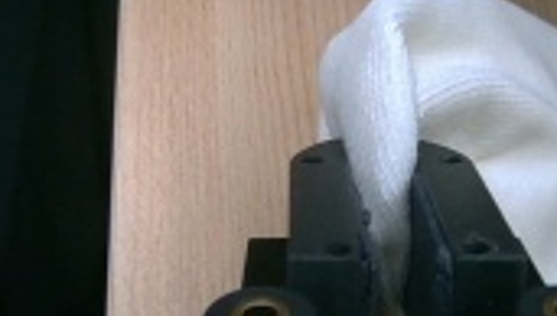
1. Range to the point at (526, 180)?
4.4 in
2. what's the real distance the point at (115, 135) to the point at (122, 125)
0.1 in
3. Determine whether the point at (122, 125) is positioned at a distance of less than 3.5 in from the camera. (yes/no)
no
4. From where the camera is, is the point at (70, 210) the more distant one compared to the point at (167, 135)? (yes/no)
yes
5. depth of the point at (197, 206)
5.6 in
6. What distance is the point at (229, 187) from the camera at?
5.7 in
